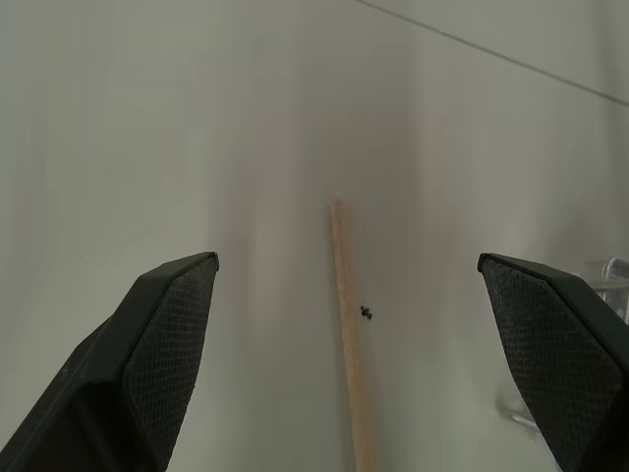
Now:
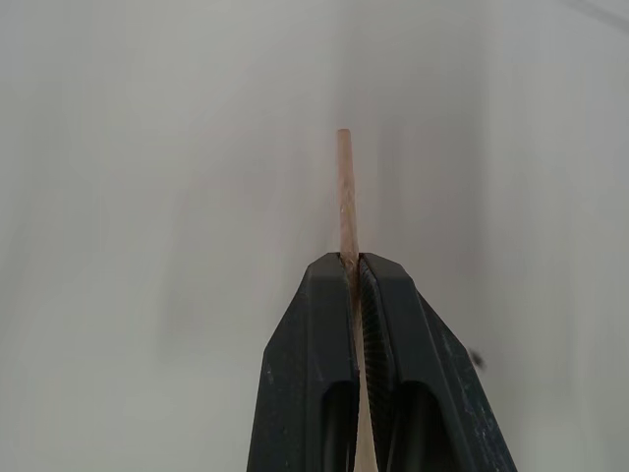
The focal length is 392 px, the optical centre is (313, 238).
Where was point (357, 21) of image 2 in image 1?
[254, 62]
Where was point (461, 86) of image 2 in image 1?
[341, 107]
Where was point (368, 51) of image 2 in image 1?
[264, 85]
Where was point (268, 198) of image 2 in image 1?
[190, 204]
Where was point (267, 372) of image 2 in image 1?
on the gripper
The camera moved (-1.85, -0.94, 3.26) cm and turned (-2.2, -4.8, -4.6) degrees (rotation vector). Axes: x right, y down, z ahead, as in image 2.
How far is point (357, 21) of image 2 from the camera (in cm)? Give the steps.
In image 1: (254, 62)
Lens distortion: small
With the camera's turn undone = (254, 62) rotated by (2.2, 4.8, 4.6) degrees = (301, 42)
Shift in x = 301 − 357 = -56 px
Pixels from centre = 301 − 313 = -12 px
Depth = (focal length × move right − pixels from centre × move ahead) / shift = (392 × (-1.85) − (-12) × 3.26) / (-56) = (-725.2 − (-39.12)) / (-56) = -686.08 / (-56) = 12.3 cm
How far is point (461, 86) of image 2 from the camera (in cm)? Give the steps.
In image 1: (341, 107)
Lens distortion: small
With the camera's turn undone = (341, 107) rotated by (2.2, 4.8, 4.6) degrees = (386, 93)
Shift in x = 386 − 461 = -75 px
Pixels from centre = 386 − 313 = 73 px
Depth = (focal length × move right − pixels from centre × move ahead) / shift = (392 × (-1.85) − 73 × 3.26) / (-75) = (-725.2 − 237.98) / (-75) = -963.18 / (-75) = 12.8 cm
